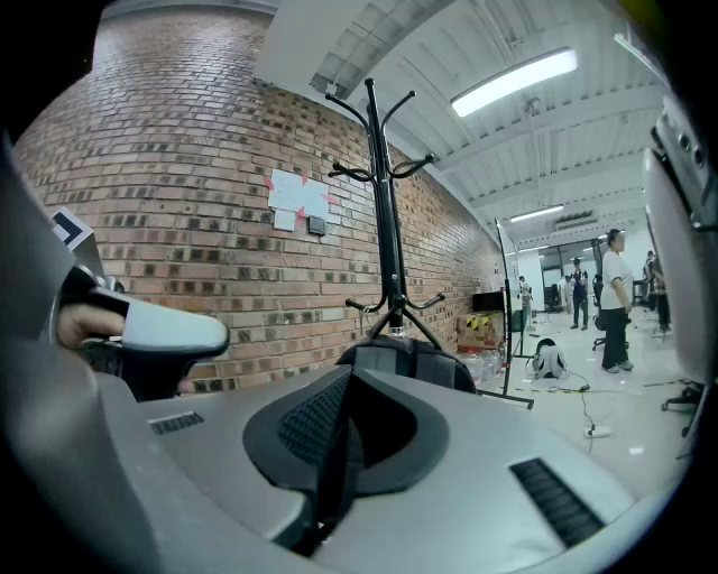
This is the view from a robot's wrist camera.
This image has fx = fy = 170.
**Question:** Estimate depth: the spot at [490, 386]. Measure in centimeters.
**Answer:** Close to 129.2 cm.

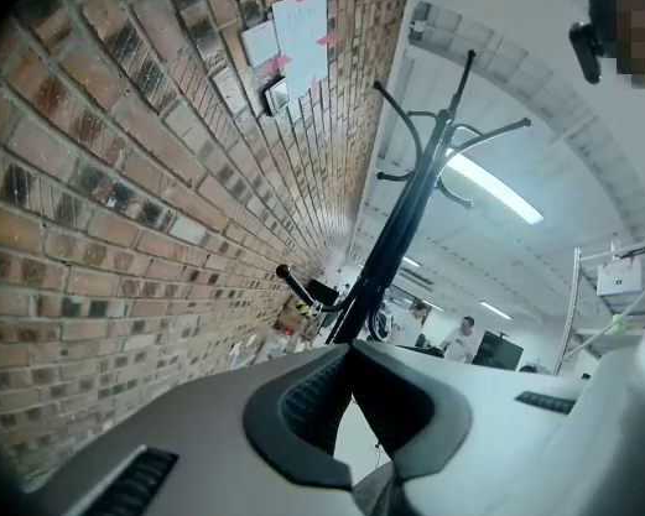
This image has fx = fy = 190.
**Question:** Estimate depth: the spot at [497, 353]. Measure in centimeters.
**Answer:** Close to 229.1 cm.

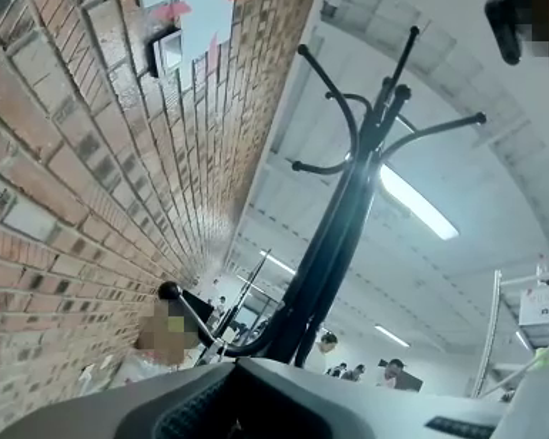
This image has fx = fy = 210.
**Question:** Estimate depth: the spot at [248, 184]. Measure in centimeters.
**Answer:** Close to 213.5 cm.

